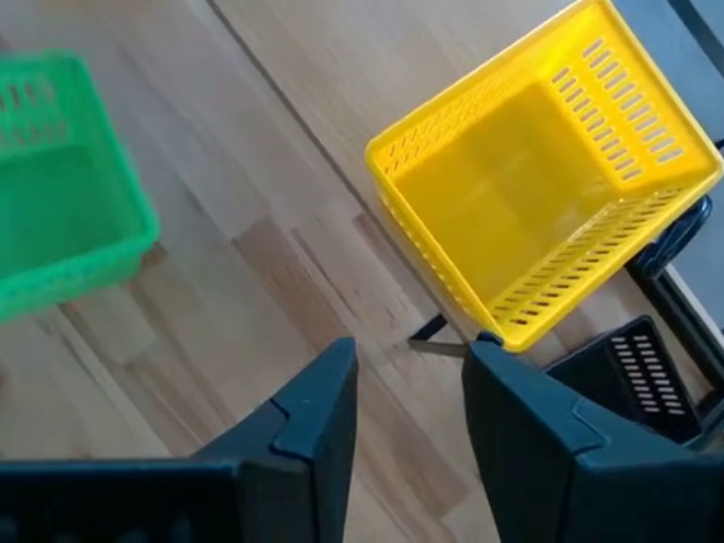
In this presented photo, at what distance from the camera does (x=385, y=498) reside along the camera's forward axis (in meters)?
0.398

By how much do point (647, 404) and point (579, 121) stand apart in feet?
0.873

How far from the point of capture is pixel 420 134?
241mm

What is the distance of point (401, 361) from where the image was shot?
413mm

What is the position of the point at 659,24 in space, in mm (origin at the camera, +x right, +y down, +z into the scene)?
(937, -776, 1519)

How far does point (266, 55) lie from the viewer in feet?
1.382

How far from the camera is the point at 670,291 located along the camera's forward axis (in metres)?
0.448

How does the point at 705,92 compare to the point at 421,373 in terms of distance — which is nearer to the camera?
the point at 421,373

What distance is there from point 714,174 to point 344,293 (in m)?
0.263

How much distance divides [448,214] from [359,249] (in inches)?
5.93

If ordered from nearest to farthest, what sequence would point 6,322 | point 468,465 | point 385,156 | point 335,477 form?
point 335,477
point 385,156
point 6,322
point 468,465

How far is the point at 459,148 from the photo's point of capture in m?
0.281

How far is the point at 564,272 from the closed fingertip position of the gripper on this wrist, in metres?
0.170

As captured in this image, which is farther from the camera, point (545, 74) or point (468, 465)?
point (468, 465)

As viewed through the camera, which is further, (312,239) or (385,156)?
(312,239)

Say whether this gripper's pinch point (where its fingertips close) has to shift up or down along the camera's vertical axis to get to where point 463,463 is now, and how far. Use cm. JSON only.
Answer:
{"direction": "down", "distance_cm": 14.5}

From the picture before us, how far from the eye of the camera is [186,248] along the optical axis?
390mm

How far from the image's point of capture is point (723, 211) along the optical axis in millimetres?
1486

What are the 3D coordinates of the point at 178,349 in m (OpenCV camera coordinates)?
(-0.142, 0.060, 0.381)

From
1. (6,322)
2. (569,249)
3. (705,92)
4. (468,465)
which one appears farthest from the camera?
(705,92)

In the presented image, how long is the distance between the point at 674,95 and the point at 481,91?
96 millimetres

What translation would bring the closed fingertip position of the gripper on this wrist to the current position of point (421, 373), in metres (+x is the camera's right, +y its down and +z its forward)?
(0.039, 0.068, 0.307)

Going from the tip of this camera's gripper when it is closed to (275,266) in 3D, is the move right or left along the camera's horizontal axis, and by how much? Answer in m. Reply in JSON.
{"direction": "left", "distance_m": 0.082}

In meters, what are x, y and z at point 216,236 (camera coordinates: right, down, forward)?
(-0.117, -0.029, 0.396)

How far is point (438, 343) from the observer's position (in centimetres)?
40.9

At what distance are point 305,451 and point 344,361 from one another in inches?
1.24

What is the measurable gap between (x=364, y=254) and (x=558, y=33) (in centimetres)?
22.2
